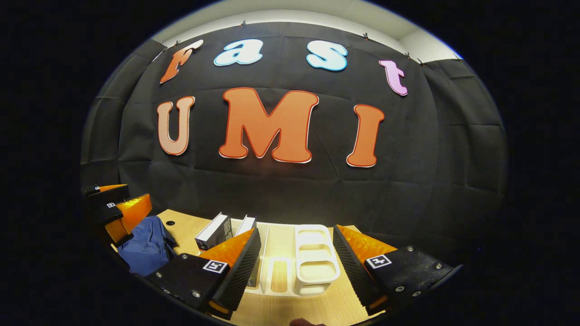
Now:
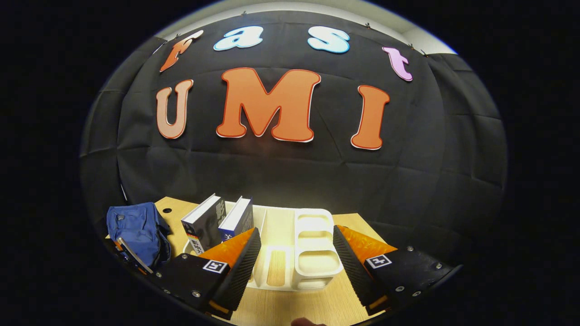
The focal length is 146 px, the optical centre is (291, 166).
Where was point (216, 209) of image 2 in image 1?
[224, 227]
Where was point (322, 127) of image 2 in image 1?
[319, 147]
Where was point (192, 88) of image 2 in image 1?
[194, 105]
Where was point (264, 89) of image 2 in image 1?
[265, 111]
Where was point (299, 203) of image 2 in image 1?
[298, 217]
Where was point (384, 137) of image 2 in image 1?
[378, 155]
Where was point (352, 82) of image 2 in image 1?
[349, 101]
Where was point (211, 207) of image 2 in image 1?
[220, 225]
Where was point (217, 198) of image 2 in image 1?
[224, 217]
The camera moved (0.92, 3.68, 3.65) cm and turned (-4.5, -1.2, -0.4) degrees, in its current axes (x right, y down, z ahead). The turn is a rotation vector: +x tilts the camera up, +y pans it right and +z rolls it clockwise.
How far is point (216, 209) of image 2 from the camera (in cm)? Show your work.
Same point in image 1: (224, 227)
Lens distortion: too large to triangulate
Depth ~ 29.9 cm
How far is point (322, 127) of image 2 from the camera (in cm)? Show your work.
Same point in image 1: (319, 147)
Lens distortion: too large to triangulate
Depth ~ 48.1 cm
